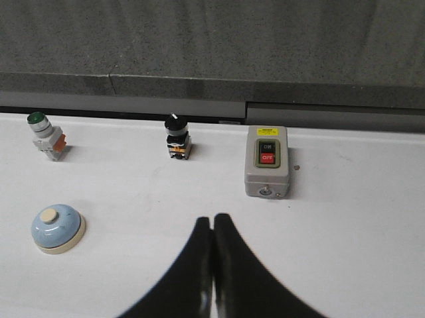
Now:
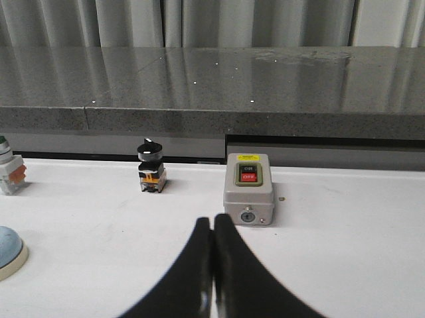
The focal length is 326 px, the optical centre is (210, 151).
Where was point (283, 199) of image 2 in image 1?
[298, 167]
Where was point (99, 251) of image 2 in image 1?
[142, 221]
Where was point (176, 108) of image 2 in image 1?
[198, 77]
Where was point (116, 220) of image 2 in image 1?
[152, 189]
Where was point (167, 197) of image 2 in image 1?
[193, 165]
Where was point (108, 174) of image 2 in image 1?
[138, 137]
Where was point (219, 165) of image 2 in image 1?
[240, 125]
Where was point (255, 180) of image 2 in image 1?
[273, 162]
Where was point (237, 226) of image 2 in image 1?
[256, 197]
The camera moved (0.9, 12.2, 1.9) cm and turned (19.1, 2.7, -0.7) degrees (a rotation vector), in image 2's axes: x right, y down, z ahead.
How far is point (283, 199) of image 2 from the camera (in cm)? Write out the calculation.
Match in image 1: (298, 167)
Lens distortion: small
Without the rotation = (298, 167) rotated by (-19.1, -2.7, 0.7) degrees = (287, 282)
Disparity in y = 282 - 199 = 83 px
Pixels from centre = 282 - 151 = 131 px
Depth = (focal length * move down - pixels from centre * move ahead) / disparity = (326 * 12.2 - 131 * 1.9) / 83 = (3977.2 - 248.9) / 83 = 3728.3 / 83 = 44.9 cm
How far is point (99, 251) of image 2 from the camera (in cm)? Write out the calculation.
Match in image 1: (142, 221)
Lens distortion: small
Without the rotation = (142, 221) rotated by (-19.1, -2.7, 0.7) degrees = (113, 349)
Disparity in y = 349 - 251 = 98 px
Pixels from centre = 349 - 151 = 198 px
Depth = (focal length * move down - pixels from centre * move ahead) / disparity = (326 * 12.2 - 198 * 1.9) / 98 = (3977.2 - 376.2) / 98 = 3601 / 98 = 36.7 cm
